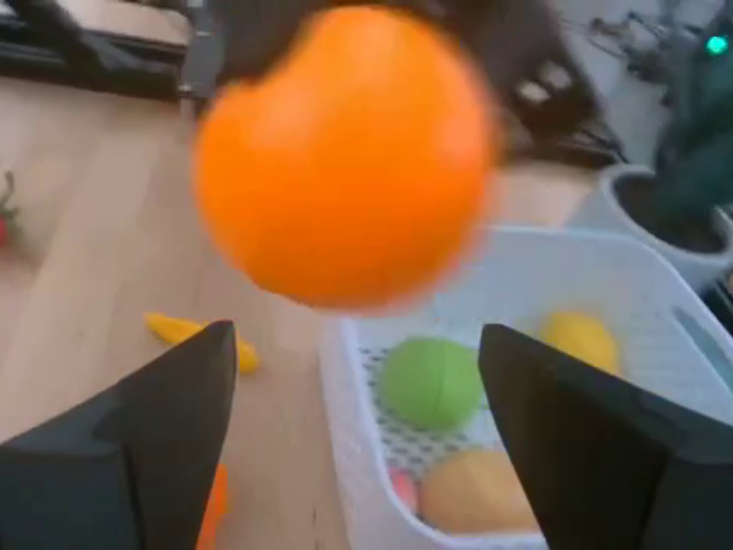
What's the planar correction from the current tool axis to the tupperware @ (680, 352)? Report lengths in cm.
right 18.8, then down 8.0
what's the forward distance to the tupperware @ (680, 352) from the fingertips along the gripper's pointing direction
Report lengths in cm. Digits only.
13.8
